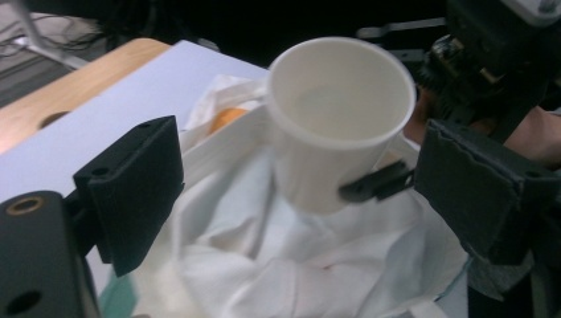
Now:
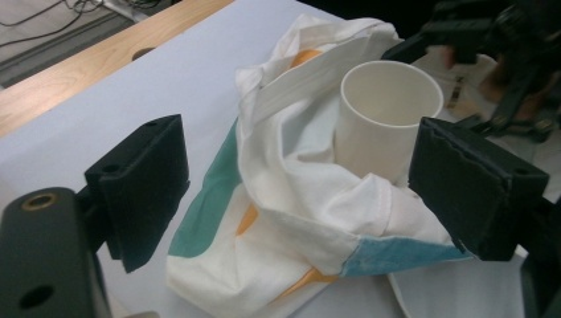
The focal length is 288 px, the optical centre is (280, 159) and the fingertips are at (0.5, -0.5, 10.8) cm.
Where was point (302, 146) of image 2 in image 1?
[215, 224]
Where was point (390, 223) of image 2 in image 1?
[297, 311]
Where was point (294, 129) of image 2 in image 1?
[205, 206]
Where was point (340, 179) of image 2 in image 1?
[241, 271]
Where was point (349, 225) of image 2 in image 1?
out of view
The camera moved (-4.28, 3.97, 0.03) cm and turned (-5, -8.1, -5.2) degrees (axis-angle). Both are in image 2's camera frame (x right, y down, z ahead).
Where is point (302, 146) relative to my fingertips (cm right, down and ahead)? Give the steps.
Match in image 1: (215, 224)
Lens distortion: small
With the camera's turn undone = (215, 224) rotated by (5, 8.1, 5.2) degrees = (253, 193)
Disparity in x = 253 - 302 = -49 px
Pixels from centre = 253 - 280 = -27 px
Depth = (focal length × move right - pixels from centre × move ahead) / disparity = (288 × (-4.28) - (-27) × 0.03) / (-49) = (-1232.64 - (-0.81)) / (-49) = -1231.83 / (-49) = 25.1 cm
Right of the camera = (x - centre x) × depth / focal length = (302 - 280) × 25.1 / 288 = 1.9 cm
Down from the camera = (y - centre y) × depth / focal length = (146 - 159) × 25.1 / 288 = -1.1 cm
Offset = (right, down, depth) - fingertips = (1.9, -1.1, 25.1) - (0.5, -0.5, 10.8) = (1.4, -0.6, 14.3) cm
Between the fingers? no
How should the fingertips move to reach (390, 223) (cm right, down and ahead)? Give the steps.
Match in image 1: (297, 311)
Lens distortion: small
With the camera's turn undone = (297, 311) rotated by (5, 8.1, 5.2) degrees = (324, 285)
Disparity in x = 324 - 390 = -66 px
Pixels from centre = 324 - 280 = 44 px
Depth = (focal length × move right - pixels from centre × move ahead) / disparity = (288 × (-4.28) - 44 × 0.03) / (-66) = (-1232.64 - 1.32) / (-66) = -1233.96 / (-66) = 18.7 cm
Right of the camera = (x - centre x) × depth / focal length = (390 - 280) × 18.7 / 288 = 7.1 cm
Down from the camera = (y - centre y) × depth / focal length = (223 - 159) × 18.7 / 288 = 4.2 cm
Offset = (right, down, depth) - fingertips = (7.1, 4.2, 18.7) - (0.5, -0.5, 10.8) = (6.6, 4.7, 7.9) cm
Between the fingers? no
